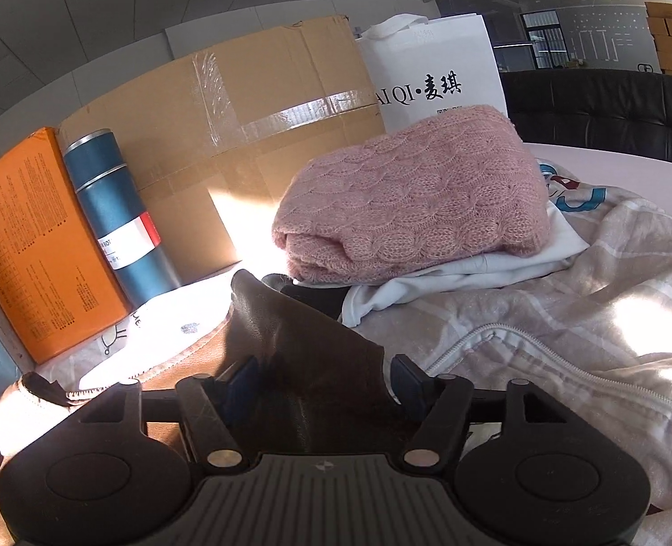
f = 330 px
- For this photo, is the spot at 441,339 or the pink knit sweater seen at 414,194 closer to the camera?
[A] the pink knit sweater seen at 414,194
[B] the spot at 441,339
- [B] the spot at 441,339
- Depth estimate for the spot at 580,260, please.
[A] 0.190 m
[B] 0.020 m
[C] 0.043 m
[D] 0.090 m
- [A] 0.190 m
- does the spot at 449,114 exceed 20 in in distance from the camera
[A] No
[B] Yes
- [A] No
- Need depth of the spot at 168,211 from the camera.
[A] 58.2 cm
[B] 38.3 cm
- [B] 38.3 cm
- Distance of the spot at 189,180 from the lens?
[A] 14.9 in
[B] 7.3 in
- [A] 14.9 in
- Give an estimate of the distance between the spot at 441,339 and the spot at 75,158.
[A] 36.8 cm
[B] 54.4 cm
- [A] 36.8 cm
